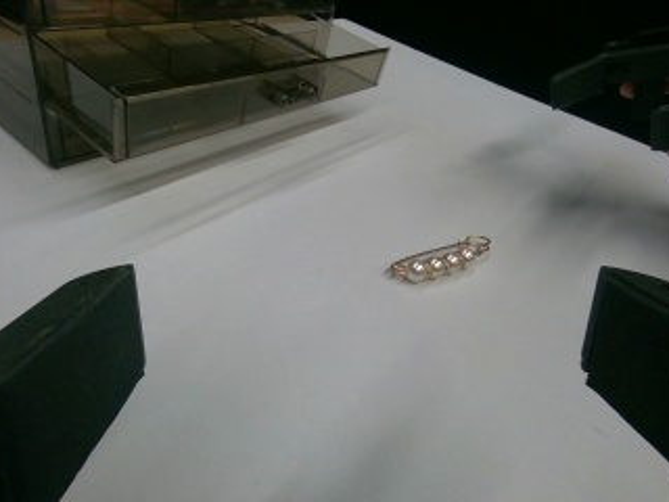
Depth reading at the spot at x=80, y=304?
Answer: 0.069 metres
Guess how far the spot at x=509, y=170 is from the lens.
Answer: 0.378 metres
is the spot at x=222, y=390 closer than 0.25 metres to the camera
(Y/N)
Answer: Y
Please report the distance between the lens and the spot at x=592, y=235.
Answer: 0.329 metres
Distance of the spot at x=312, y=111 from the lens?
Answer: 0.373 metres
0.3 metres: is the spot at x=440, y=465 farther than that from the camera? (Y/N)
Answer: N
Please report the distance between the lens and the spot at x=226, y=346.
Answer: 0.185 metres
